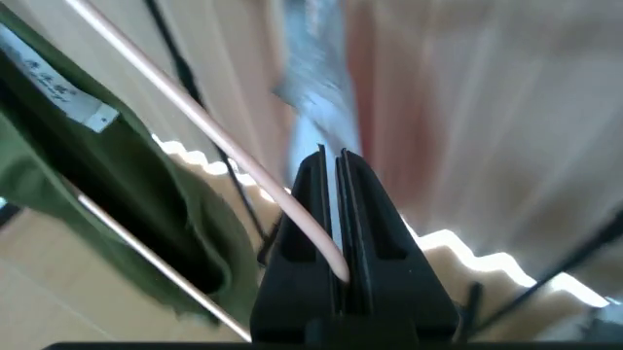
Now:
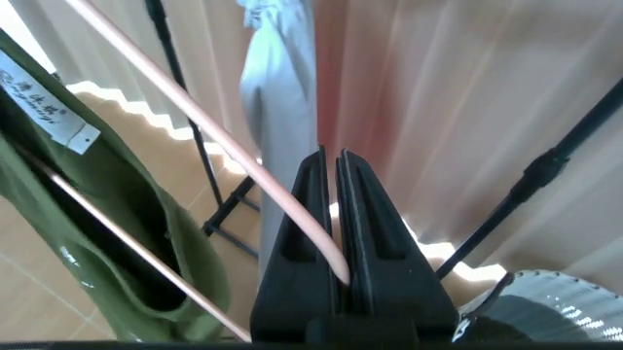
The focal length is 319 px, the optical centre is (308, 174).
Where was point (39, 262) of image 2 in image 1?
[103, 310]
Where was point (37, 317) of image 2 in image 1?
out of view
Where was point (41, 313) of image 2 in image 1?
out of view
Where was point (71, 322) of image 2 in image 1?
out of view
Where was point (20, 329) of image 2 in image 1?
out of view
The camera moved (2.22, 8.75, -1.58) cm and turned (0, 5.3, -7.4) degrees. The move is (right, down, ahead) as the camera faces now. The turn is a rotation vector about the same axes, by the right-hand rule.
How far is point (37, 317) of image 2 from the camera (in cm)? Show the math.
Match in image 1: out of view, so can't triangulate
Estimated depth ≈ 101.3 cm
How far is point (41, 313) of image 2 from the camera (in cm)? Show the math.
Match in image 1: out of view, so can't triangulate
Estimated depth ≈ 102.0 cm
